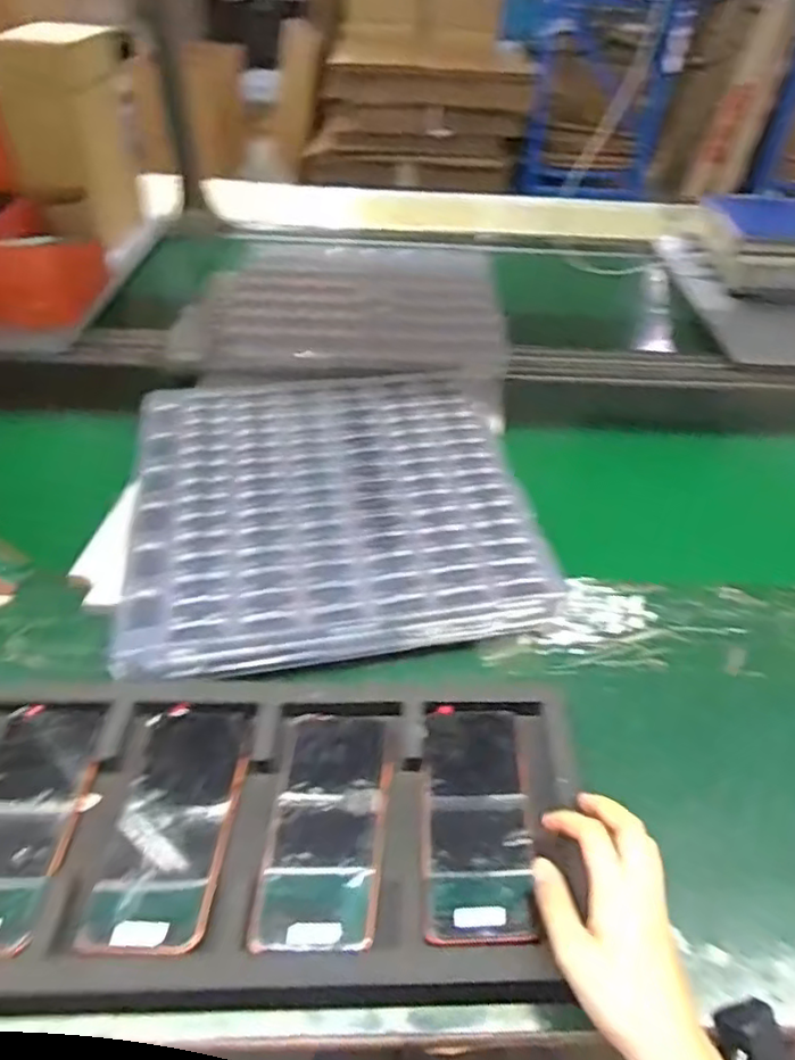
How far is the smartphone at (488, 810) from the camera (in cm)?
52.7
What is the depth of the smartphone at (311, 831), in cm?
51.7
